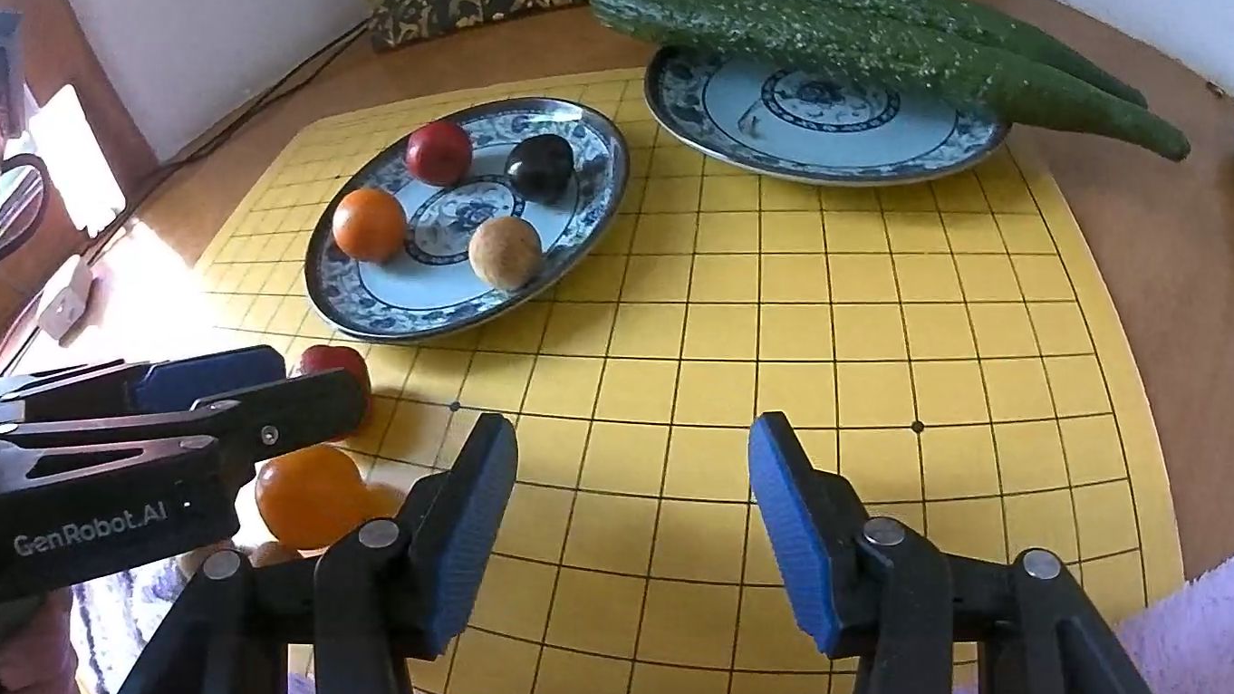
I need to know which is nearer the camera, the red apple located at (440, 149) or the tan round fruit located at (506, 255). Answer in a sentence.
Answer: The tan round fruit is nearer the lens.
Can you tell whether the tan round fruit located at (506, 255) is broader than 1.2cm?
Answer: Yes.
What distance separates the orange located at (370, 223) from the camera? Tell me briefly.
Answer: Estimated at 20.4cm.
